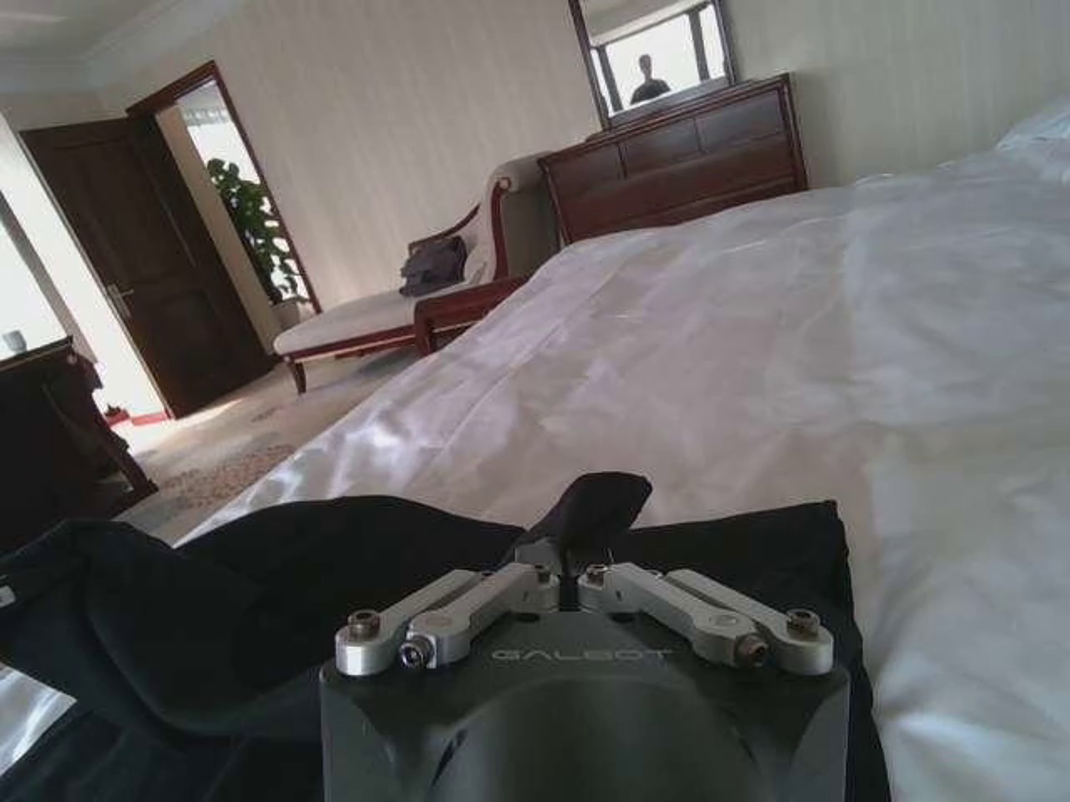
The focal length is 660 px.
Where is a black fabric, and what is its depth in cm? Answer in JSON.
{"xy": [432, 268], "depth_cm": 358.1}
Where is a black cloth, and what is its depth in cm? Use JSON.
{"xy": [191, 650], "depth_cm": 35.2}
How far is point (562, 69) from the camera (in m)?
3.411
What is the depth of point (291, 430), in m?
3.375
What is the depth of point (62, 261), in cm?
428.5
